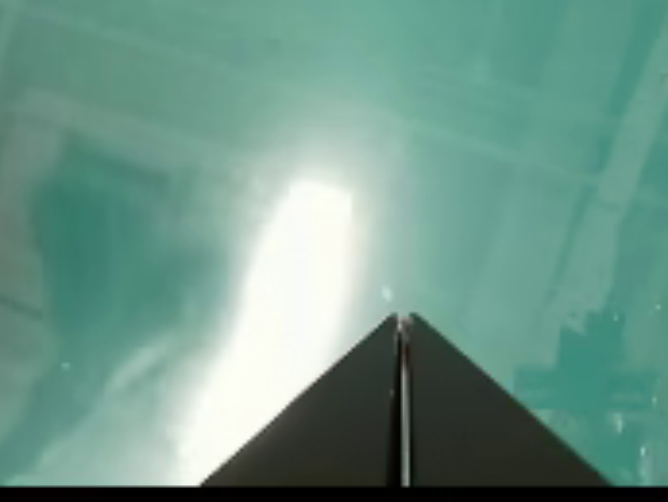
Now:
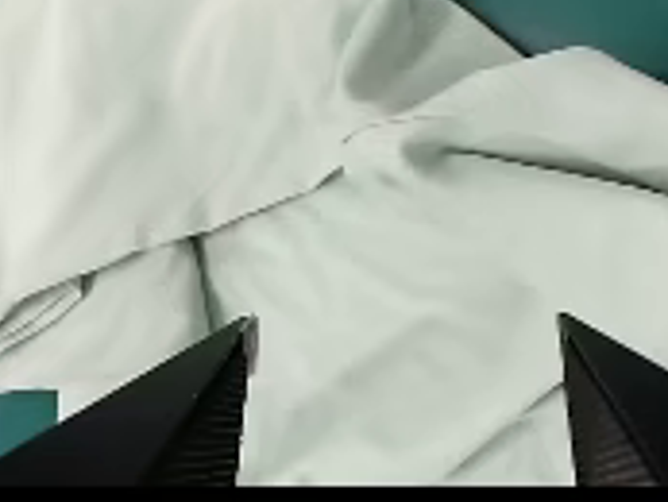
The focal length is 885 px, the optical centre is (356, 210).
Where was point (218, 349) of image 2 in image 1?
on the gripper
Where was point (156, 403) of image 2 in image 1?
on the gripper
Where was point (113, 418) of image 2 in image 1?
on the gripper
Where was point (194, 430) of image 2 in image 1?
on the gripper
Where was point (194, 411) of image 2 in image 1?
on the gripper
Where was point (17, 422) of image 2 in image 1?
out of view
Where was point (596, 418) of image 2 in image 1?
on the gripper
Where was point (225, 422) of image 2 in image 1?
on the gripper
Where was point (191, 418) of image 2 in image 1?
on the gripper
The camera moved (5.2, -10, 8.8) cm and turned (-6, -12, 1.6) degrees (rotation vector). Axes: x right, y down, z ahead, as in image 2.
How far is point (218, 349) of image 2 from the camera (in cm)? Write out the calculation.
Same point in image 1: it moves with the camera, so can't triangulate
Depth: about 14.9 cm
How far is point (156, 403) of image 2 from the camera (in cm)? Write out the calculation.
Same point in image 1: it moves with the camera, so can't triangulate
Depth: about 12.8 cm
